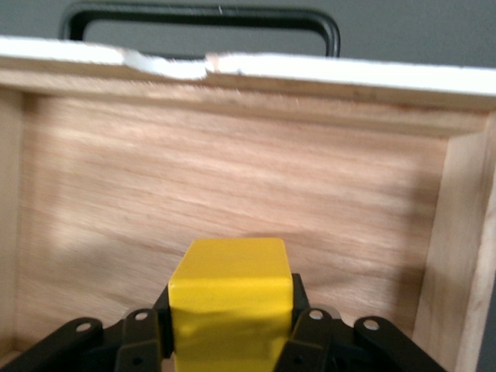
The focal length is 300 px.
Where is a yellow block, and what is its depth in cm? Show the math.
Location: (231, 284)
Edge pixels: (170, 304), (292, 304)
Apparent size = 292 - 170 = 122 px
True size: about 4.9 cm
Distance = focal length * true size / apparent size = 300 * 4.9 / 122 = 12.0 cm
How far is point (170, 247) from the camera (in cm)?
22.2
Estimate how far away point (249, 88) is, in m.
0.153
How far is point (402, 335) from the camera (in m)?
0.101
